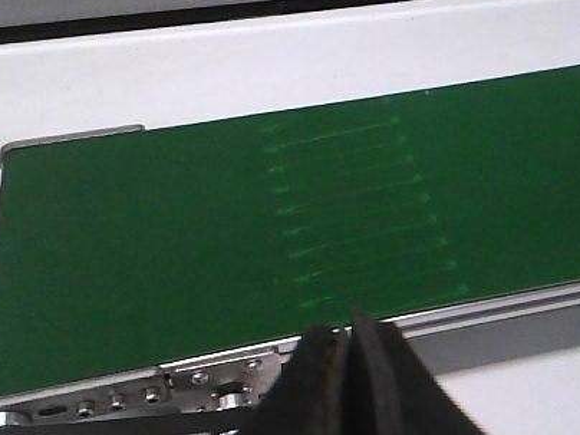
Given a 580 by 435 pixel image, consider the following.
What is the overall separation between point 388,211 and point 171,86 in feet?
0.78

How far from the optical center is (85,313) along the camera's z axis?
0.34 m

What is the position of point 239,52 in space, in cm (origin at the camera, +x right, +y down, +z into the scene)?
(-3.9, -12.9, 55.4)

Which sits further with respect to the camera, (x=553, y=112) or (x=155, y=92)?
(x=155, y=92)

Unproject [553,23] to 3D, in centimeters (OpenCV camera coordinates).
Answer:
(21.4, -15.8, 55.8)

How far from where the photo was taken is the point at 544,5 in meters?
0.57

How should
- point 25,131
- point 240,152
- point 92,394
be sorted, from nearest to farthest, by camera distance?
point 92,394 → point 240,152 → point 25,131

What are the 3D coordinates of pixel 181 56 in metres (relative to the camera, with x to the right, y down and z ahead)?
(-0.083, -0.125, 0.553)

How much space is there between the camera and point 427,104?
1.347 ft

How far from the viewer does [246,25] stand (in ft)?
1.89

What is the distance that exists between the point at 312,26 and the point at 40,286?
1.052 feet

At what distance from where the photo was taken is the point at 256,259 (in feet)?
1.15

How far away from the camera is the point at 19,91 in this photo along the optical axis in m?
0.54

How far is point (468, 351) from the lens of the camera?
36.6cm

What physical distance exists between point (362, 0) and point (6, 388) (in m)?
0.41

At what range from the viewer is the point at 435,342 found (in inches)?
13.83

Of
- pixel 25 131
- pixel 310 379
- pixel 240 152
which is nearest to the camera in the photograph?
pixel 310 379

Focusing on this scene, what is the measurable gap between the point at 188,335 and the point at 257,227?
0.07 meters

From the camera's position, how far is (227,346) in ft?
1.05

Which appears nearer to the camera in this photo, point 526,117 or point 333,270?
point 333,270

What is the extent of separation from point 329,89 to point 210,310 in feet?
0.80

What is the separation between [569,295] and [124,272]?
21.7cm

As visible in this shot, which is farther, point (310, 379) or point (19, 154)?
point (19, 154)
